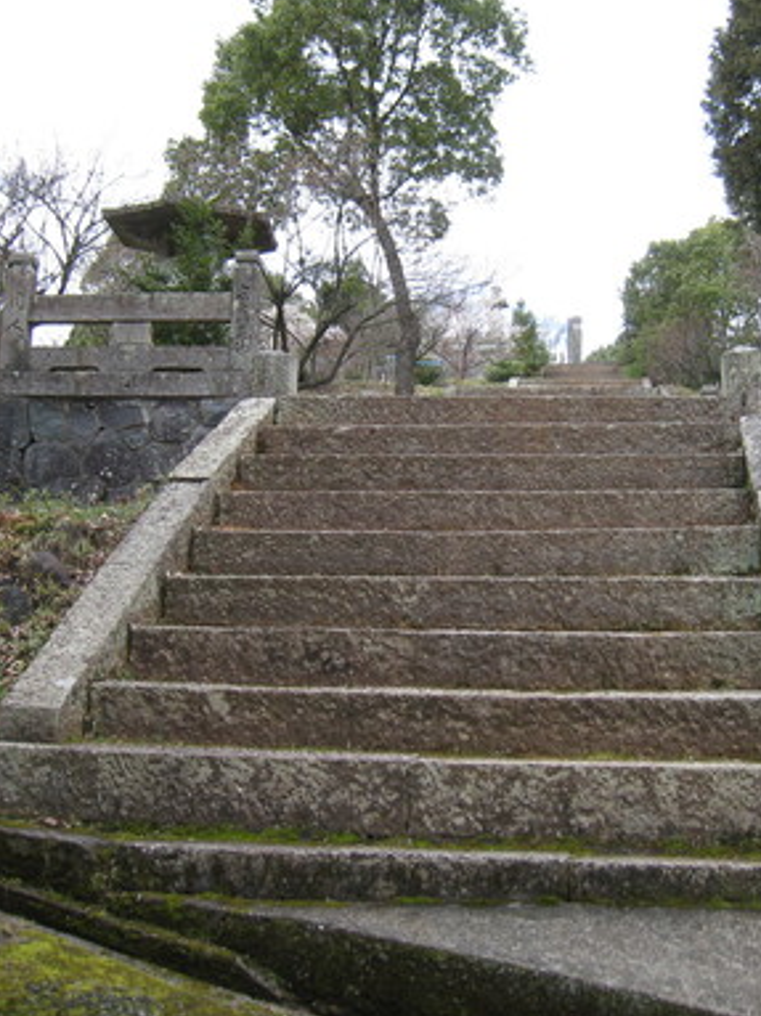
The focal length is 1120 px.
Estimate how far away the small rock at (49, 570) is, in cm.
546.5
